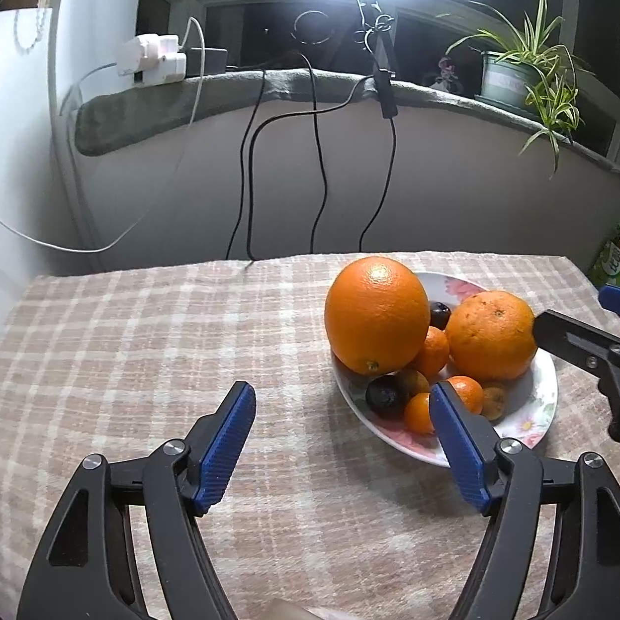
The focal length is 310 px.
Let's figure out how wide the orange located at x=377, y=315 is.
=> about 6.1 cm
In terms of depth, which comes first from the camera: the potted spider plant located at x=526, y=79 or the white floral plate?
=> the white floral plate
